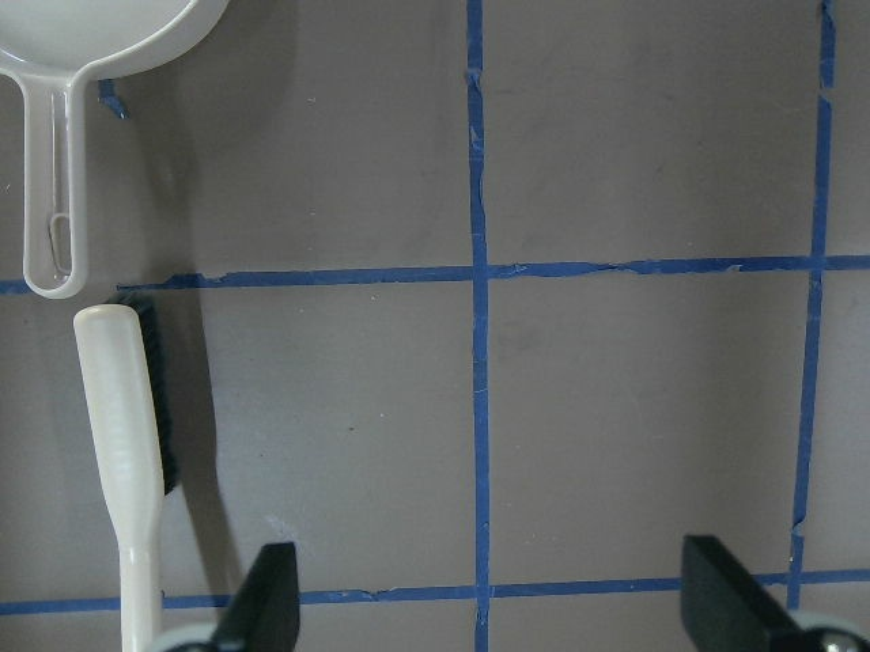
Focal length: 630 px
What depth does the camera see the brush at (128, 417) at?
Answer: 15.3 in
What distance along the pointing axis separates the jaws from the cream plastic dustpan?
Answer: 10.8 in
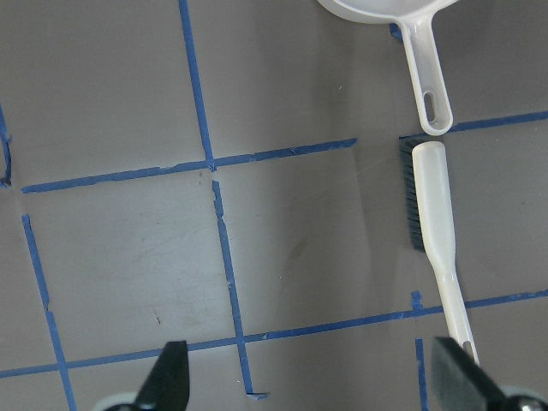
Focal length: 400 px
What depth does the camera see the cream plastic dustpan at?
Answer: 18.5 in
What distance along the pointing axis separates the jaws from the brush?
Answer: 12.0 in
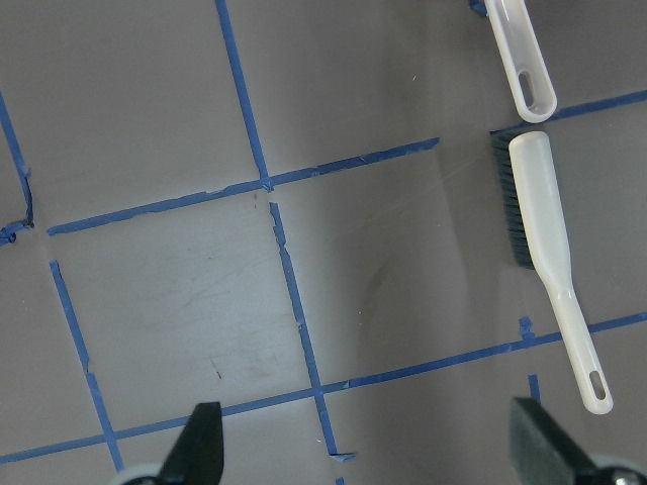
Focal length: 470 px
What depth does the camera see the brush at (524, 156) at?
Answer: 17.3 in
